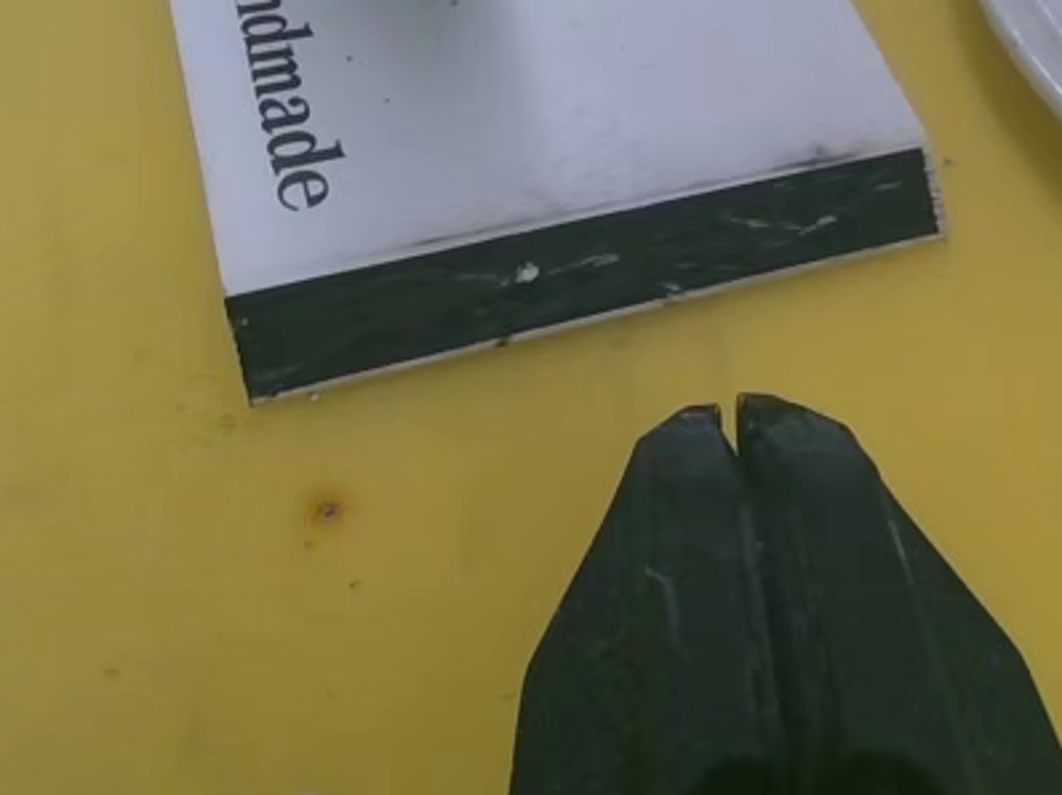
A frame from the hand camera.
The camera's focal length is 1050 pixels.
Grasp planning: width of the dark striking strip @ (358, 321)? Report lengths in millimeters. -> 11 millimeters
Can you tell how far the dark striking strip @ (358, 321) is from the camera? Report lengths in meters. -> 0.114 meters
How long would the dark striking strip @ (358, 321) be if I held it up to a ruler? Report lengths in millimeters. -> 85 millimeters
